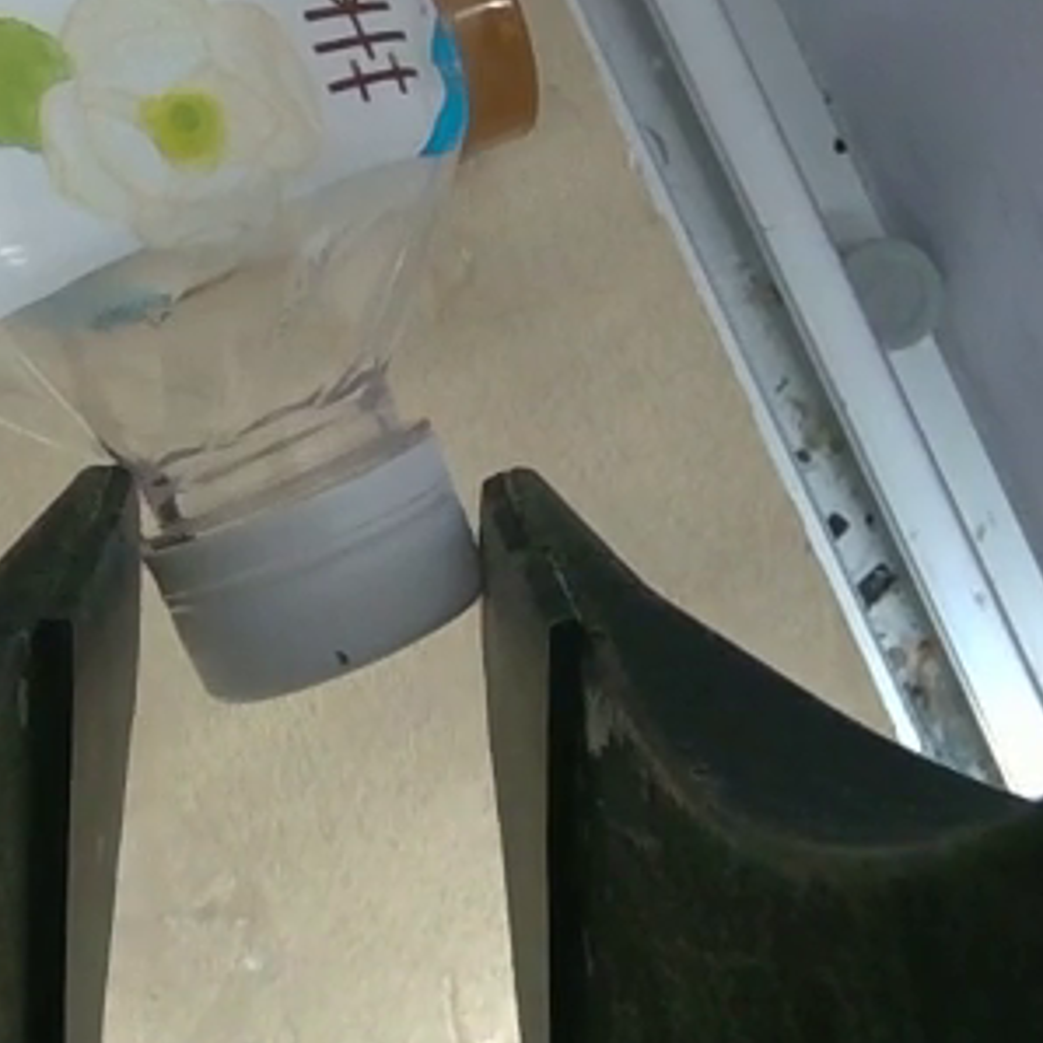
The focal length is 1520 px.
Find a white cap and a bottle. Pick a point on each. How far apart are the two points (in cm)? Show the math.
White cap: pixel (316, 582), depth ≈ 12.7 cm
Bottle: pixel (89, 40), depth ≈ 11.9 cm
Gap in the image plane ≈ 4.7 cm
Depth gap = 12.7 - 11.9 = 0.8 cm
Total distance = √(gap in the image plane² + depth gap²) = √(4.7² + 0.8²) = 4.8 cm
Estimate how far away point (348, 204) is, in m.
0.124
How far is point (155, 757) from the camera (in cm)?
20.2
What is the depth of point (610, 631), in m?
0.100
